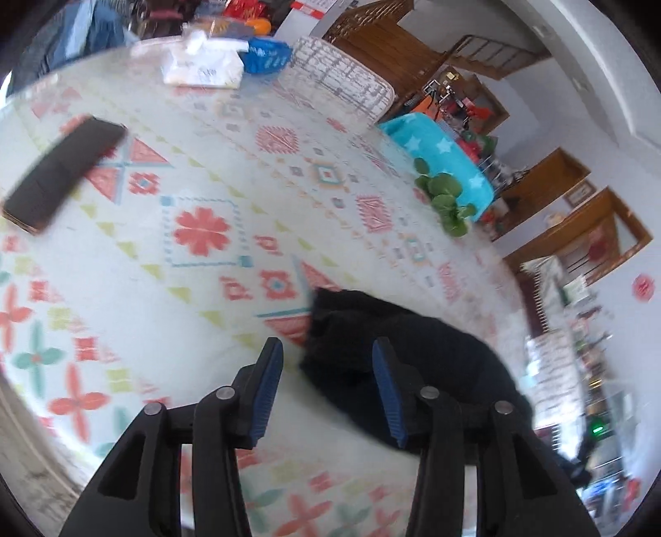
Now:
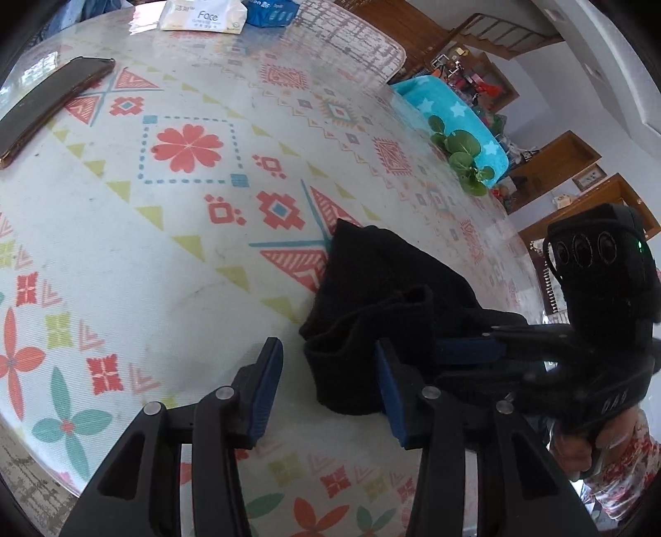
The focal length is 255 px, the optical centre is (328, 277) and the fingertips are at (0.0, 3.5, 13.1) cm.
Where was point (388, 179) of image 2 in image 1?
[368, 240]
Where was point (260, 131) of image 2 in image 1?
[258, 210]
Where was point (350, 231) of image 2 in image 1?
[332, 295]
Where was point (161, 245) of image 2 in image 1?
[192, 318]
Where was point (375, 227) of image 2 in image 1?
[353, 291]
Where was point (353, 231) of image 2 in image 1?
[334, 295]
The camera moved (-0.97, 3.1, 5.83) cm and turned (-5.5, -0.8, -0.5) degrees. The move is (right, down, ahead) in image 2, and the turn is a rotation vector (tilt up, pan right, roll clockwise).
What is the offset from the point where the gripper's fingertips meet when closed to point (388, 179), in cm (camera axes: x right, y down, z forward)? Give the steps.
Same point in image 1: (368, 240)
Lens distortion: too large to triangulate
Depth by eye ~ 27.3 cm
Right of the camera ~ 6.8 cm
Down from the camera ~ -11.3 cm
Offset = (right, down, depth) - fingertips = (6.8, -11.3, 27.3) - (0.0, 3.5, 13.1) = (6.8, -14.8, 14.2) cm
Between the fingers? no
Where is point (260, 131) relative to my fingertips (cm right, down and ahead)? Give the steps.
Same point in image 1: (258, 210)
Lens distortion: too large to triangulate
Depth by eye ~ 18.9 cm
Right of the camera ~ -6.0 cm
Down from the camera ~ -12.6 cm
Offset = (right, down, depth) - fingertips = (-6.0, -12.6, 18.9) - (0.0, 3.5, 13.1) = (-6.0, -16.1, 5.8) cm
Between the fingers? no
